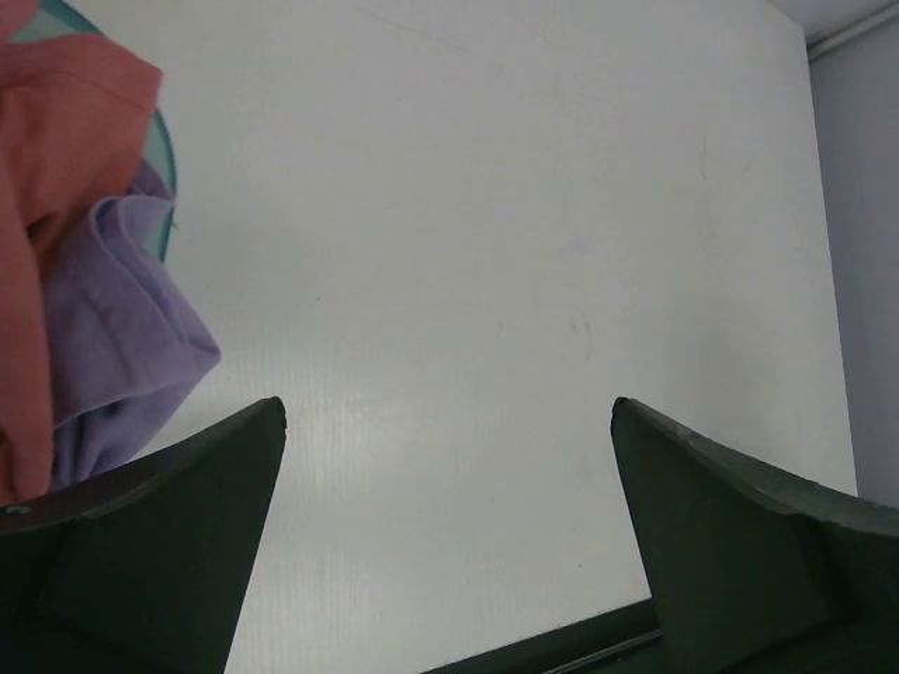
### Distance between end-effector fingertips and the cloth located at <132, 350>? Roughly is fine. Tell me briefly.
approx 107 millimetres

